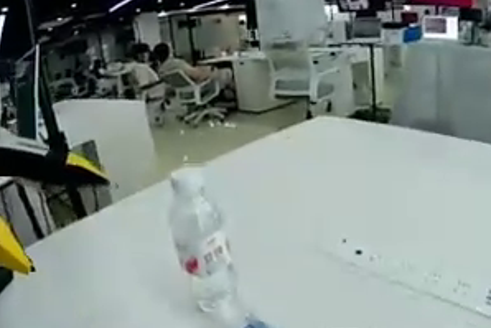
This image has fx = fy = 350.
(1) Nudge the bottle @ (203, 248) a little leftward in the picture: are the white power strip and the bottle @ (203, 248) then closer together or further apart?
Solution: Further apart.
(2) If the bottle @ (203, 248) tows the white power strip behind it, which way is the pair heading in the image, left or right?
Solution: Left.
